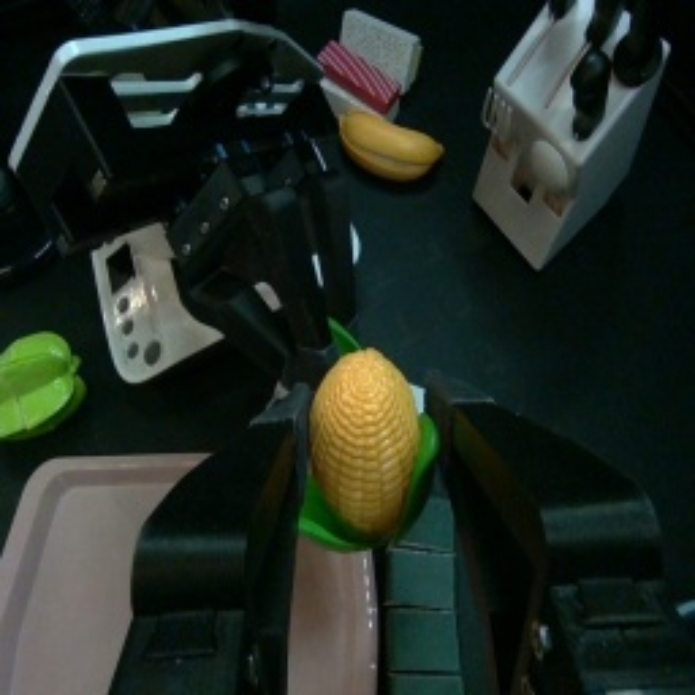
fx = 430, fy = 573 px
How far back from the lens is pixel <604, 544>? In this image, the depth of pixel <604, 544> is roughly 7.2 cm.
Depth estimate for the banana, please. In camera coordinates, the banana has a depth of 37.5 cm.
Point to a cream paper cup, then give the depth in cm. I'd need a view that shows the cream paper cup, and this one doesn't.
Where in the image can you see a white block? <566, 137>
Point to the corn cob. <370, 435>
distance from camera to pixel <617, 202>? In this image, the depth of pixel <617, 202> is roughly 39.1 cm.
